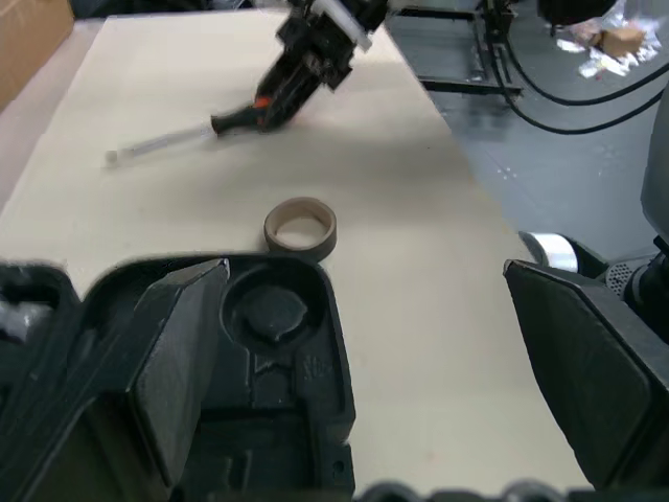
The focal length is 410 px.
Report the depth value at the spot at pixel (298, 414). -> 0.194m
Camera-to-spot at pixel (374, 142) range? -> 0.365m
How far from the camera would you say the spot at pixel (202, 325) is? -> 0.085m
